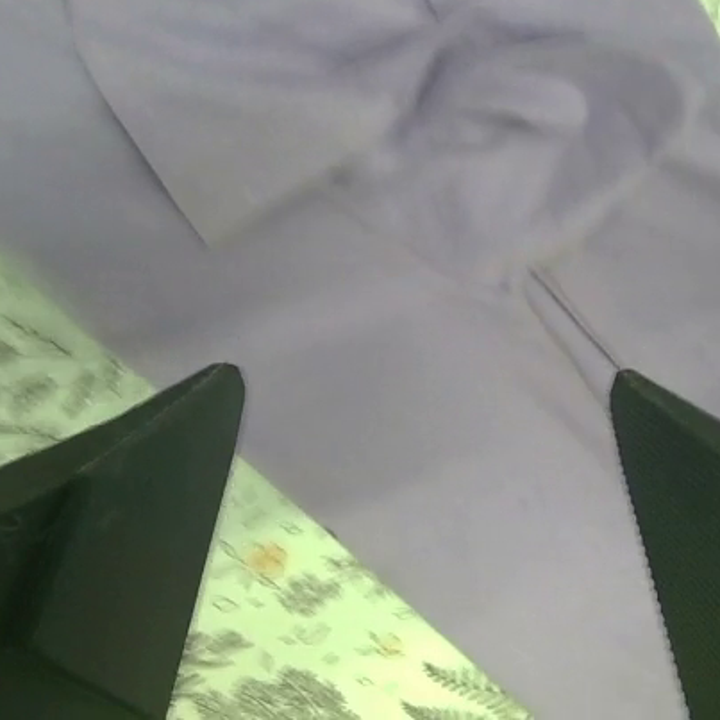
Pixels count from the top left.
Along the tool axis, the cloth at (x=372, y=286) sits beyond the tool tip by 7.9 cm.
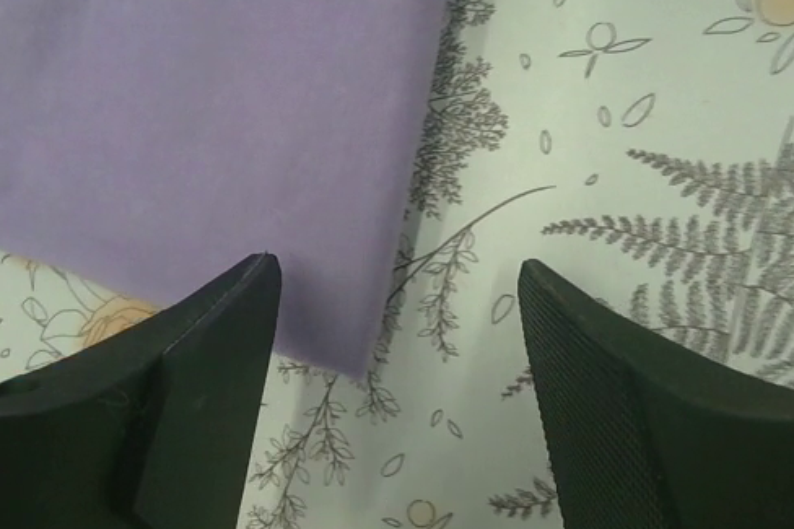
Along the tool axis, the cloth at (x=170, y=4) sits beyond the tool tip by 7.0 cm.
